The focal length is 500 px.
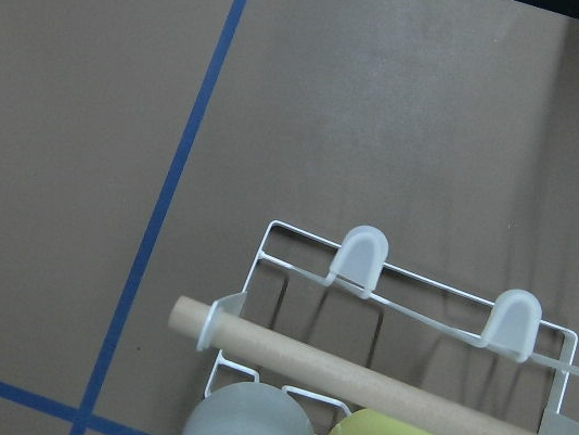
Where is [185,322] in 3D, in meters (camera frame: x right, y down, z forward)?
(-0.039, 0.040, 0.190)

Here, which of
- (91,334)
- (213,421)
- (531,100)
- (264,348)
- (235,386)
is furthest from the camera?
(531,100)

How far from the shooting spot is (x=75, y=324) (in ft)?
1.176

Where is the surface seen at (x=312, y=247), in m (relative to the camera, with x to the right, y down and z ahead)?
(0.017, 0.022, 0.367)

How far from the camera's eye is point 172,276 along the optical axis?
364mm

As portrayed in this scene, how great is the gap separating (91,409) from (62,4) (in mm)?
310

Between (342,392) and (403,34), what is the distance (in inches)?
11.85

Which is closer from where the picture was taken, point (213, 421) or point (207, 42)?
point (213, 421)

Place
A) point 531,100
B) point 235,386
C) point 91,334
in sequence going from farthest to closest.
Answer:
1. point 531,100
2. point 91,334
3. point 235,386

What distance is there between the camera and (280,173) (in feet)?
1.234

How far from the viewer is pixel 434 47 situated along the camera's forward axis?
1.287ft

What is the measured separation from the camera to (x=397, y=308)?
360 mm

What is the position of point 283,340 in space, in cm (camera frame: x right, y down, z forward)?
(-0.2, 4.7, 19.3)

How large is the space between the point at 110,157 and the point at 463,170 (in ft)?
0.875

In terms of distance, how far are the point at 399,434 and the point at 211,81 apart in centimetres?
28.0

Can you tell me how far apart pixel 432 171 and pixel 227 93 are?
0.548ft

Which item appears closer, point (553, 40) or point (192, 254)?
point (192, 254)

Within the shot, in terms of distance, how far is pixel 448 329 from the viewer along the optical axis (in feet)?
1.179

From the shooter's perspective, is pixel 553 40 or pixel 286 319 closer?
pixel 286 319

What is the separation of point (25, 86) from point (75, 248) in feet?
0.442

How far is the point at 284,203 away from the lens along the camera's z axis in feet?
1.223

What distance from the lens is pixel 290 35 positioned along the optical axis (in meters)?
0.392

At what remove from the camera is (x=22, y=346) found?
356 mm
